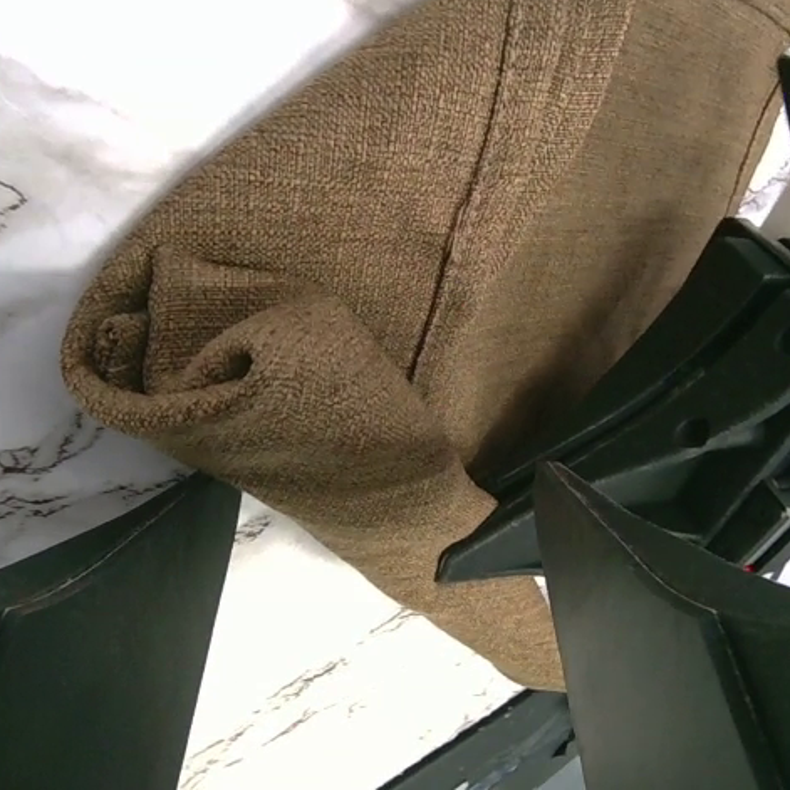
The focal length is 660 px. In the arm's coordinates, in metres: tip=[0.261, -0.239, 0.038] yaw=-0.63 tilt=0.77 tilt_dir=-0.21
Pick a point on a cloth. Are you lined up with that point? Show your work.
Cloth: at (395, 279)
Where the gripper would land if lowered straight down: (382, 477)
Error right in the picture ≈ 0.018 m
Error up in the picture ≈ 0.038 m
Picture right, in the arm's axes = (cos(yaw), sin(yaw)) = (cos(-0.63), sin(-0.63)) = (0.808, -0.589)
Picture up, in the arm's axes = (-sin(yaw), cos(yaw)) = (0.589, 0.808)
Move = error right × picture right + error up × picture up = 0.018 × (0.808, -0.589) + 0.038 × (0.589, 0.808) = (0.037, 0.020) m
New position = tip + move = (0.261, -0.239) + (0.037, 0.020) = (0.298, -0.219) m
Length of the move = √(0.037² + 0.020²) = 0.042 m
Lined up (within 0.02 m)? 0.042 ≥ 0.02, so no
